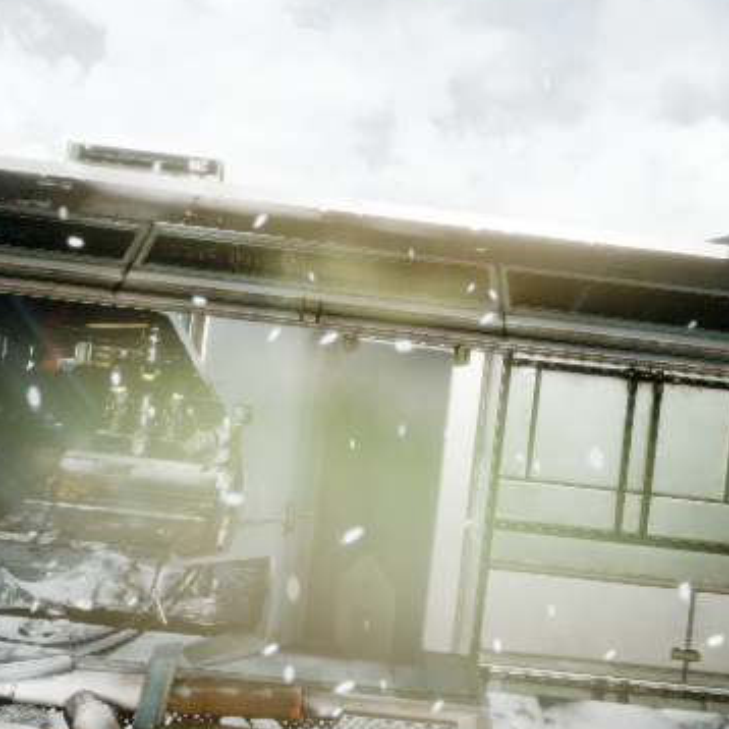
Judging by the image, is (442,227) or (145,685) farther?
(442,227)

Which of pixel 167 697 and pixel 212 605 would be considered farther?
pixel 212 605

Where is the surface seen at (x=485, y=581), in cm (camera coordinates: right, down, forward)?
(107, 187, 578)

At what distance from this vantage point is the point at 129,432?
1408cm

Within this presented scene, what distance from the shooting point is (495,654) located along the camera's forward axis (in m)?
5.75

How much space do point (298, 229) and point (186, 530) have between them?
487 cm

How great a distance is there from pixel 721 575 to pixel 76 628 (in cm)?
553

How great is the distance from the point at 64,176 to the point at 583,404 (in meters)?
7.19

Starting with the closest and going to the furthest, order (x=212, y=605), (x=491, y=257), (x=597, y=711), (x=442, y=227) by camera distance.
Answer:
(x=597, y=711)
(x=212, y=605)
(x=491, y=257)
(x=442, y=227)

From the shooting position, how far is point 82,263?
20.3ft

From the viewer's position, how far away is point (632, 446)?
5.68m

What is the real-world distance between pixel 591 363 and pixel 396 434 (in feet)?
5.97

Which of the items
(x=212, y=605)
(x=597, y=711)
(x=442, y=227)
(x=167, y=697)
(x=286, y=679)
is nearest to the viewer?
(x=167, y=697)

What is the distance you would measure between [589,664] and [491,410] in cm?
234

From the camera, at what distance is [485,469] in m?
5.83

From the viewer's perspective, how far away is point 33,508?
1008 cm

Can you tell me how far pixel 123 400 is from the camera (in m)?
12.6

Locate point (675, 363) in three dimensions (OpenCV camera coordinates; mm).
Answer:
(2890, -23, 5990)

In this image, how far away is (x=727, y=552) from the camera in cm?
572

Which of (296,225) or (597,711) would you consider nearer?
(597,711)

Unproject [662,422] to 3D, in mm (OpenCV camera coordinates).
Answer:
(2614, 493, 5671)

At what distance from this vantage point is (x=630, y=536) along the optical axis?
18.7 ft

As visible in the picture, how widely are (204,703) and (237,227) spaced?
5095 mm
